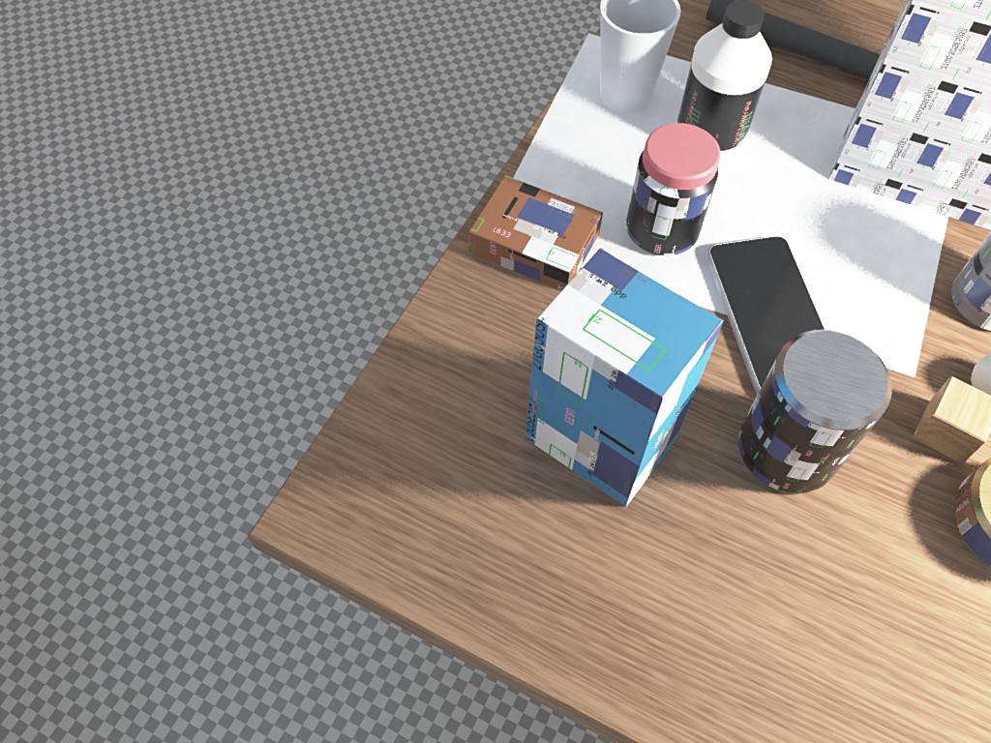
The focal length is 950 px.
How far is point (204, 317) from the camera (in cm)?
155.8
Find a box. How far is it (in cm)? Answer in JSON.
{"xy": [615, 373], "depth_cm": 54.7}
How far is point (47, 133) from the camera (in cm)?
175.9
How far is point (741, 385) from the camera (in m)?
0.725
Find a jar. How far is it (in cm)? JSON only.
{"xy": [673, 189], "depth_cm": 71.6}
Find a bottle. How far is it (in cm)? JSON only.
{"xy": [728, 77], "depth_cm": 75.6}
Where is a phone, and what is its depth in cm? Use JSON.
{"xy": [763, 298], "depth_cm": 75.6}
